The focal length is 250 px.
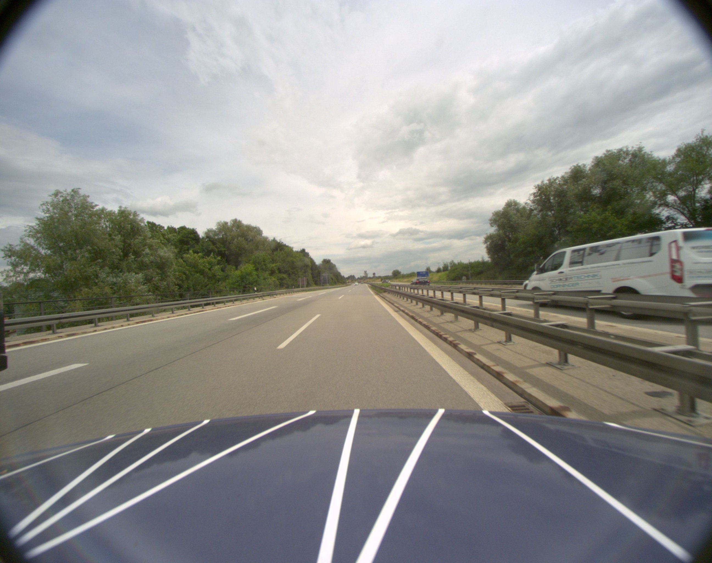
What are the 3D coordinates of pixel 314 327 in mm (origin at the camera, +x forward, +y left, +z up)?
(9133, 1556, -1587)

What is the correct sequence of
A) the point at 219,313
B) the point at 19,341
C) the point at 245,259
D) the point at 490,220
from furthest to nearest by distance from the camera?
the point at 245,259 → the point at 490,220 → the point at 219,313 → the point at 19,341

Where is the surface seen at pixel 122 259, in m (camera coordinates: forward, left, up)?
(27.46, 25.84, 2.76)

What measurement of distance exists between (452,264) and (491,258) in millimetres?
27430

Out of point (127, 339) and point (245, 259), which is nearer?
point (127, 339)

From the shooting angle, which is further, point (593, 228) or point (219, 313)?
point (593, 228)

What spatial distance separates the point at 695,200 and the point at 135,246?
5058cm

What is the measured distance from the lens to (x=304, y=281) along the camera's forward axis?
4963cm

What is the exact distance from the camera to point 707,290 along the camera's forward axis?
447 centimetres

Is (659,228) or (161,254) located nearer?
(659,228)

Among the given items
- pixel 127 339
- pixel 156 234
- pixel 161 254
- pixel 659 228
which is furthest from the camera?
pixel 156 234

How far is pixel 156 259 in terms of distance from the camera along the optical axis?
2919cm

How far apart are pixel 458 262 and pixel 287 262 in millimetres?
44083

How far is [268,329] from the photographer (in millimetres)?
9112

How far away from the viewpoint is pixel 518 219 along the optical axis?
4037cm

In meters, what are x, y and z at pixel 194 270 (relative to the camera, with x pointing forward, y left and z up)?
(33.49, 21.79, 1.91)

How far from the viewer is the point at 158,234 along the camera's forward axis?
4962 centimetres

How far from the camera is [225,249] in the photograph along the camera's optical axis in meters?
58.0

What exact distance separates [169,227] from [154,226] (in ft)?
9.08

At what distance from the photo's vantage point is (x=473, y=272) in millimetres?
50640

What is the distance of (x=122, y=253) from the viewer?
93.4 ft

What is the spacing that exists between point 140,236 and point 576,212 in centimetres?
4920

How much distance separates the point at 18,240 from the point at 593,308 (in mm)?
7665
